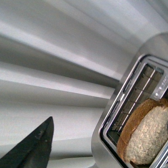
pointing at the bread located at 147,133: required horizontal and vertical move right 5.9 cm, then down 8.8 cm
how much further forward from the fingertips to the bread located at 147,133 7.2 cm
